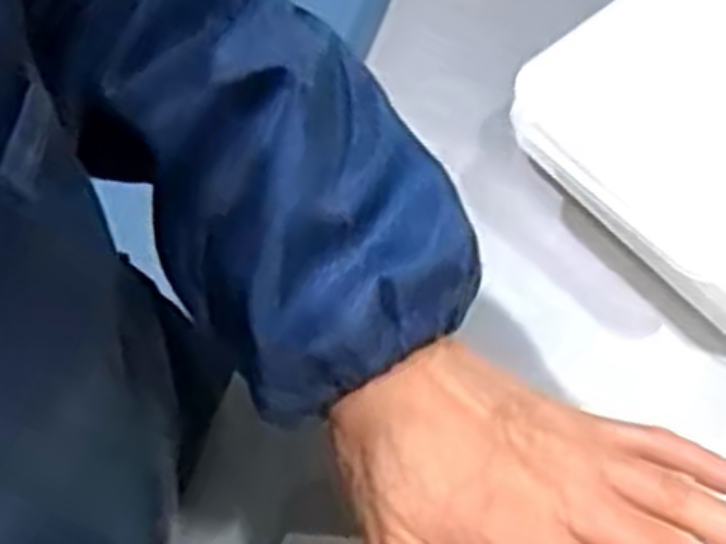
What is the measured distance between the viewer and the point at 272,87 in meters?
0.359

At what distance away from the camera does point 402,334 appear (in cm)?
36.7

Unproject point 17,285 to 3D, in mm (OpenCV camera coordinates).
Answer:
(-70, 2, 236)

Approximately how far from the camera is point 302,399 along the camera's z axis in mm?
360

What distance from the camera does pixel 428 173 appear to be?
0.386 m

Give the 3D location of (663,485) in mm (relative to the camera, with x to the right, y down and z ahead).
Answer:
(96, 68, 343)

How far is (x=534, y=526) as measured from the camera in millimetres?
338

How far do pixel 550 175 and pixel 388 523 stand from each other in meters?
0.282

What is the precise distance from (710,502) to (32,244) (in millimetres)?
218

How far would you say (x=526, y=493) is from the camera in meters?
0.345

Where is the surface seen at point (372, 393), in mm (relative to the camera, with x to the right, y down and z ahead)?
(4, 39, 364)

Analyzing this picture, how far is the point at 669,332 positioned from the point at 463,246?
0.671ft

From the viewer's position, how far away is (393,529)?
0.354 meters

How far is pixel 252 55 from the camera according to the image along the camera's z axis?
1.168 ft

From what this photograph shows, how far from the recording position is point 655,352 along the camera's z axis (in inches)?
21.36
